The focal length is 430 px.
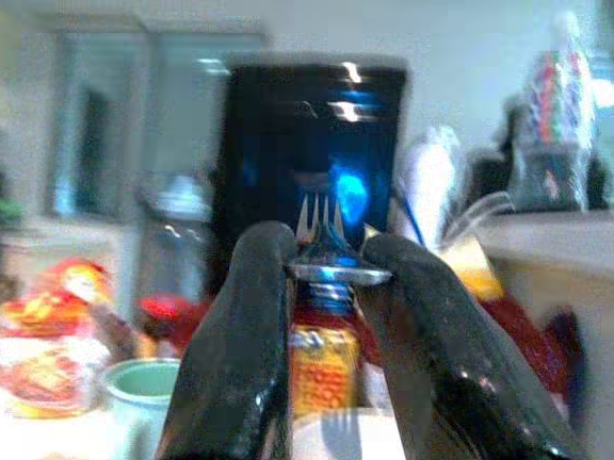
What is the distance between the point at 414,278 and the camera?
0.076 m

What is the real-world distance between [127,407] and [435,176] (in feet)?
1.485

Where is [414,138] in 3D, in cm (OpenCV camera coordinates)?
(14.7, -12.6, 59.2)

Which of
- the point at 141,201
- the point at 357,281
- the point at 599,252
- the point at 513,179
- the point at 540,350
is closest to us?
the point at 357,281

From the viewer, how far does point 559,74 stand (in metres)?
0.538

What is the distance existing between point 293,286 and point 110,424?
274mm

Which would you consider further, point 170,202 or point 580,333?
point 170,202

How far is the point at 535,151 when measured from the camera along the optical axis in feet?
1.873

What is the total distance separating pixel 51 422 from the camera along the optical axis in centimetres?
39.7

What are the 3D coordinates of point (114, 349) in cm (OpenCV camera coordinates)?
(-20.1, 12.5, 44.6)

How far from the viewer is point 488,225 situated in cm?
52.6

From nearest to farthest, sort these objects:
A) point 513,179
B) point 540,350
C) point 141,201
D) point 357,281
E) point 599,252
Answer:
point 357,281, point 599,252, point 540,350, point 141,201, point 513,179

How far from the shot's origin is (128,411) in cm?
29.2

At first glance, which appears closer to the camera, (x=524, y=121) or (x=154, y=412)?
(x=154, y=412)

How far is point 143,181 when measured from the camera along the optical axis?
20.12 inches

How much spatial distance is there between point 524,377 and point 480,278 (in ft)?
1.394

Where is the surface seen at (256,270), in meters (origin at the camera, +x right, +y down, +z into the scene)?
(-0.009, 0.007, 0.076)

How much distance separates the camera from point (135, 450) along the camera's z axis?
0.290 meters

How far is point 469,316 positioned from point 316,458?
24.9cm

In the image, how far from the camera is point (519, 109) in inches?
23.18

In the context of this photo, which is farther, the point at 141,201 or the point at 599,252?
the point at 141,201

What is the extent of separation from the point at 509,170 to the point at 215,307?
645 millimetres
